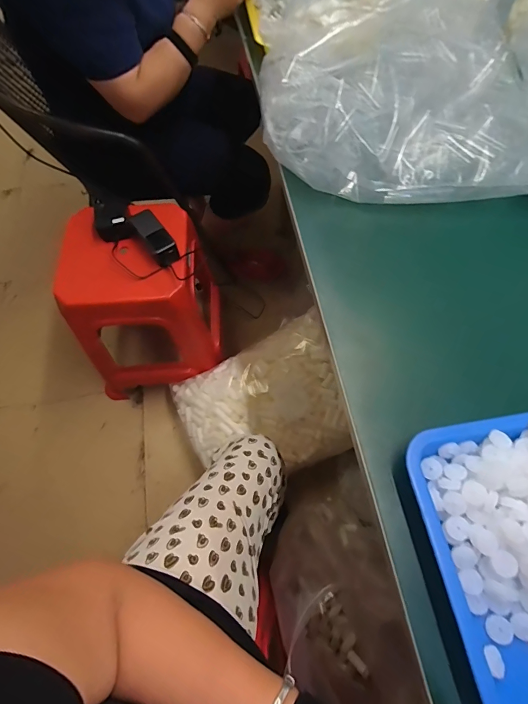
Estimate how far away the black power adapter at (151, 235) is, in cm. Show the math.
Edge pixels: (136, 213), (174, 262)
Real size ≈ 14.0 cm
Size in pixels = √((174 − 136)² + (262 − 213)²) = 62 px
Focal length ≈ 370 px
Depth = focal length × real size ÷ size in pixels = 370 × 14.0 ÷ 62 = 83.5 cm
